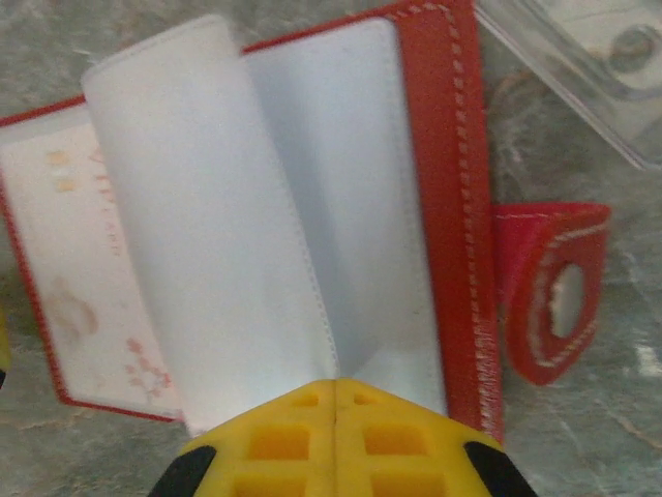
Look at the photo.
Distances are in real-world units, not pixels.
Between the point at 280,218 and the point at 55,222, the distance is 0.090 meters.
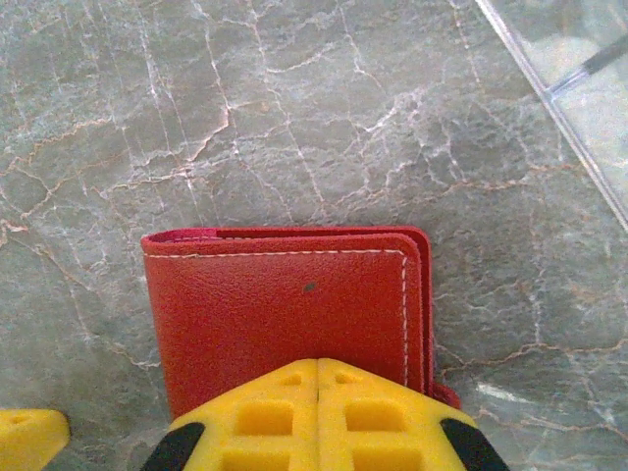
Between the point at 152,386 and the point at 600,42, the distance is 0.156 meters.
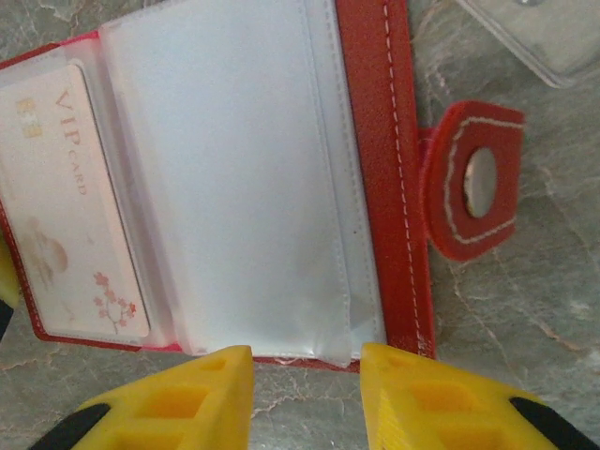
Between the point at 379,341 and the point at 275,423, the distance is 0.057 meters.
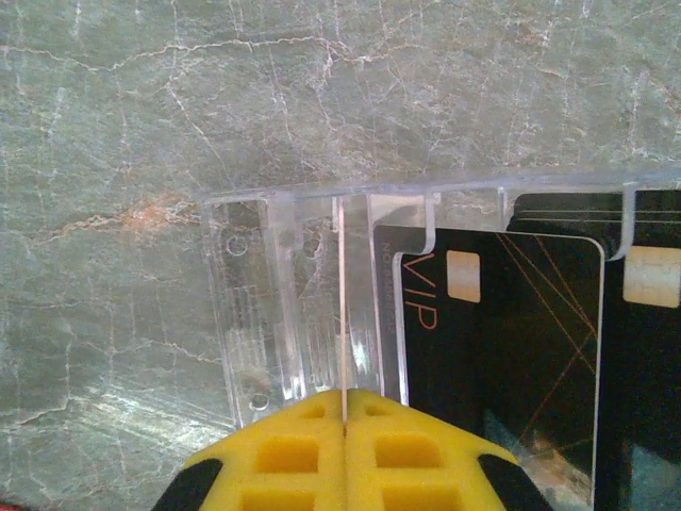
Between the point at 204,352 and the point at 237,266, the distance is 0.035 meters.
